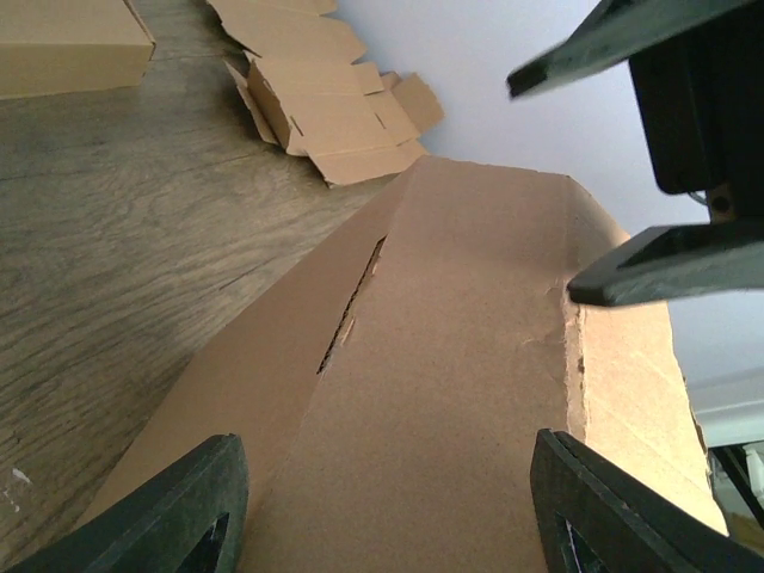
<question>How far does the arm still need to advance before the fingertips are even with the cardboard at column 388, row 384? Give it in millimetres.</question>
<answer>25 millimetres</answer>
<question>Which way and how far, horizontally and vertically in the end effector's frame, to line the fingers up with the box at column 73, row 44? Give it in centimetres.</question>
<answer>23.9 centimetres to the left, then 9.3 centimetres up</answer>
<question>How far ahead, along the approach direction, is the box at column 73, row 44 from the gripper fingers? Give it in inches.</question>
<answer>12.8 inches</answer>
